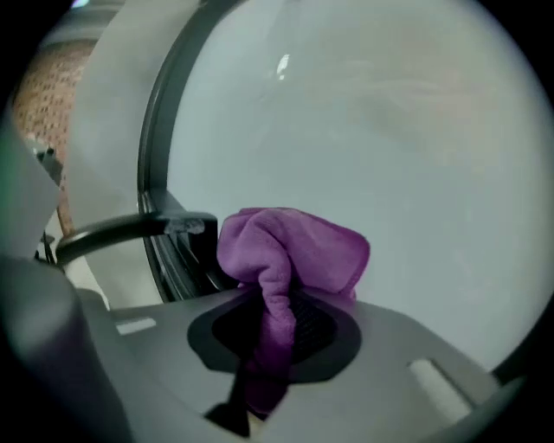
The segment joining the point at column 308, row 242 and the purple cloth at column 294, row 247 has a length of 1.1 cm.
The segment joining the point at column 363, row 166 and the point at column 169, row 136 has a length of 48.9 cm.
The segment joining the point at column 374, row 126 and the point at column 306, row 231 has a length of 9.5 cm.
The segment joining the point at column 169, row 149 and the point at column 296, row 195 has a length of 44.0 cm.
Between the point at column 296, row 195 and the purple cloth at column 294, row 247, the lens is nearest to the purple cloth at column 294, row 247.
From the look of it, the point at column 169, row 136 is 28.5 cm from the camera.
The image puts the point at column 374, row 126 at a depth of 7.1 cm.
